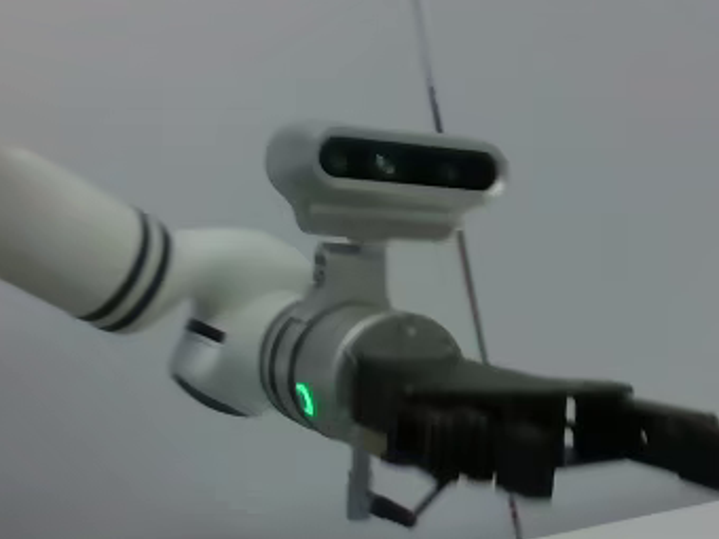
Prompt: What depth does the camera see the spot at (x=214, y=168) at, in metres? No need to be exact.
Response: 0.85 metres.

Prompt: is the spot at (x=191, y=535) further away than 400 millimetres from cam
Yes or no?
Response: yes

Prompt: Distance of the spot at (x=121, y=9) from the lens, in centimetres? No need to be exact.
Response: The depth is 84 centimetres.

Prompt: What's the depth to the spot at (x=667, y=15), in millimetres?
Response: Maybe 846 millimetres.

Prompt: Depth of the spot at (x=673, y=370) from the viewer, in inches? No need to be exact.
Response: Roughly 34 inches from the viewpoint.

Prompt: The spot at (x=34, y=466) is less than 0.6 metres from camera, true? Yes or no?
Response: no

